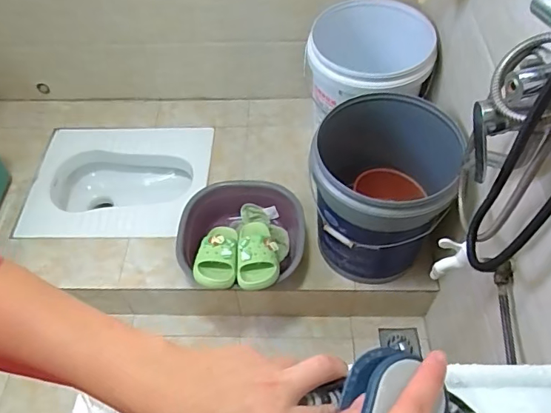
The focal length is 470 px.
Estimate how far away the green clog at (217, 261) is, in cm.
111.0
